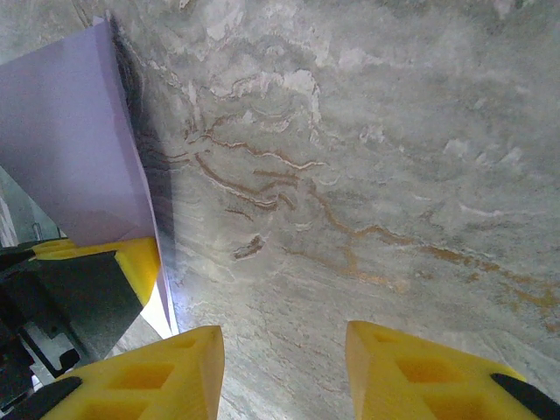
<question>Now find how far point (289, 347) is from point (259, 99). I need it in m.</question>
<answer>0.105</answer>
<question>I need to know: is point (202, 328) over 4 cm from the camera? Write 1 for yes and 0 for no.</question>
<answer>1</answer>
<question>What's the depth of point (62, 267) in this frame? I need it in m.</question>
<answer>0.158</answer>
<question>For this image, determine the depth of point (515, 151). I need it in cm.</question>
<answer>7.3</answer>
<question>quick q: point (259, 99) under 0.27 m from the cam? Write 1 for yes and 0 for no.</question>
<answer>1</answer>
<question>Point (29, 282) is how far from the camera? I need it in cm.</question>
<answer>15.3</answer>
